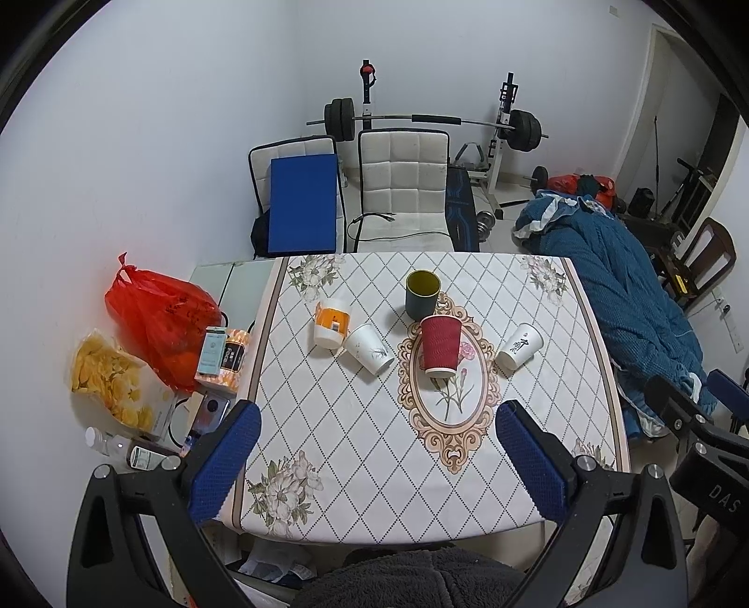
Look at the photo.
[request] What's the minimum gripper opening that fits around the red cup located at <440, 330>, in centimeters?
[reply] Approx. 7.5 cm.
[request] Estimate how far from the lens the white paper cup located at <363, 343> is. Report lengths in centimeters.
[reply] Approx. 56.9 cm.
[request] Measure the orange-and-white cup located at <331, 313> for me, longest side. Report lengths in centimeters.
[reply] Approx. 10.9 cm.
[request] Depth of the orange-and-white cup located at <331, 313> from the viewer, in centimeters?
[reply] Approx. 60.0 cm.
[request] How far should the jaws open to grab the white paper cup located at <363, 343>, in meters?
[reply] Approx. 0.062 m.
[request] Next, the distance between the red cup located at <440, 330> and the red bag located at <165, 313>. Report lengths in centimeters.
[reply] Approx. 59.9 cm.
